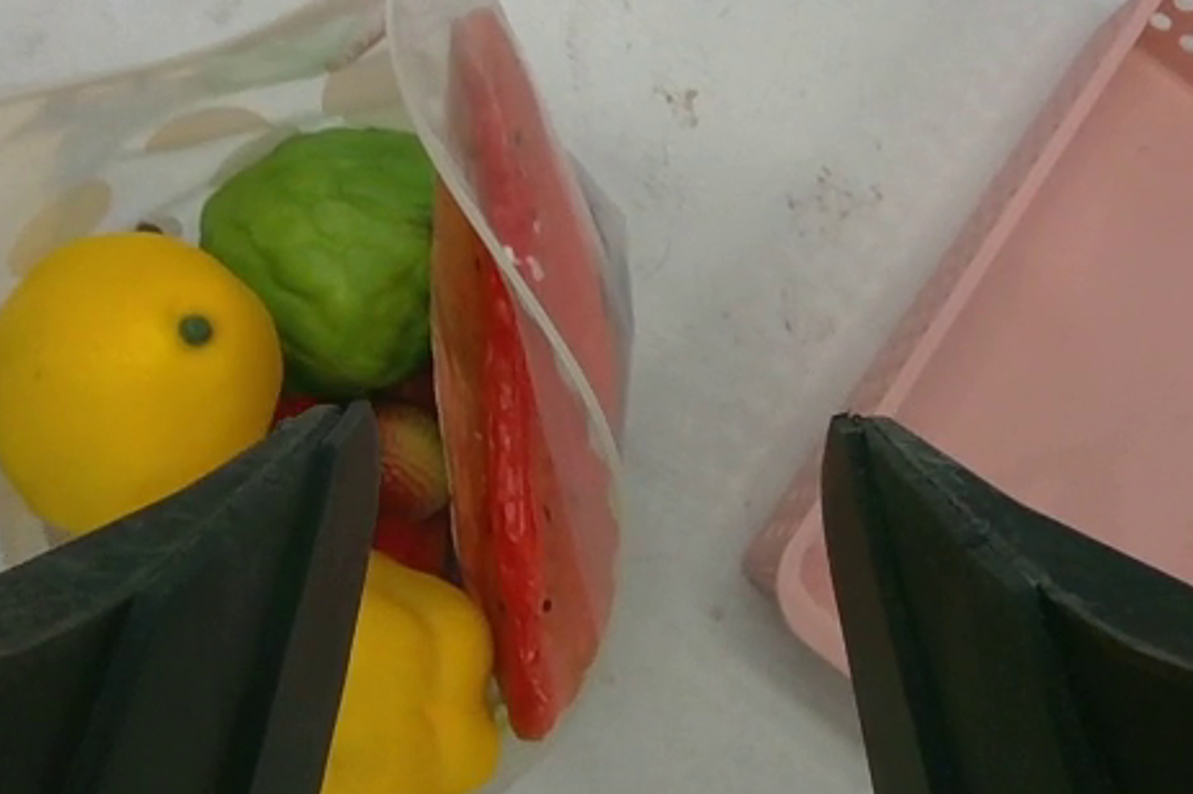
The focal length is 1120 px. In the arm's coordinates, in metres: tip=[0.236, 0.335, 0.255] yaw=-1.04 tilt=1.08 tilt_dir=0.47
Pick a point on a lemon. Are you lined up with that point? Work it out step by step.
Lemon: pixel (122, 375)
Going straight down, the gripper lands at: (552, 460)
Error right in the image ≈ -0.086 m
Error up in the image ≈ 0.015 m
Image right, in the arm's axes = (cos(yaw), sin(yaw)) = (cos(-1.04), sin(-1.04)) = (0.506, -0.862)
Image up, in the arm's axes = (-sin(yaw), cos(yaw)) = (0.862, 0.506)
Move = error right × image right + error up × image up = -0.086 × (0.506, -0.862) + 0.015 × (0.862, 0.506) = (-0.031, 0.082) m
New position = tip + move = (0.236, 0.335) + (-0.031, 0.082) = (0.205, 0.417) m
Distance to move = √((-0.031)² + 0.082²) = 0.088 m
Lined up (within 0.02 m)? 0.088 ≥ 0.02, so no
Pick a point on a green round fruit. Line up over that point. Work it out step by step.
Green round fruit: pixel (336, 251)
Going straight down, the gripper lands at: (552, 460)
Error right in the image ≈ -0.052 m
Error up in the image ≈ 0.052 m
Image right, in the arm's axes = (cos(yaw), sin(yaw)) = (cos(-1.04), sin(-1.04)) = (0.506, -0.862)
Image up, in the arm's axes = (-sin(yaw), cos(yaw)) = (0.862, 0.506)
Move = error right × image right + error up × image up = -0.052 × (0.506, -0.862) + 0.052 × (0.862, 0.506) = (0.019, 0.071) m
New position = tip + move = (0.236, 0.335) + (0.019, 0.071) = (0.255, 0.406) m
Distance to move = √(0.019² + 0.071²) = 0.073 m
Lined up already (within 0.02 m)? 0.073 ≥ 0.02, so no
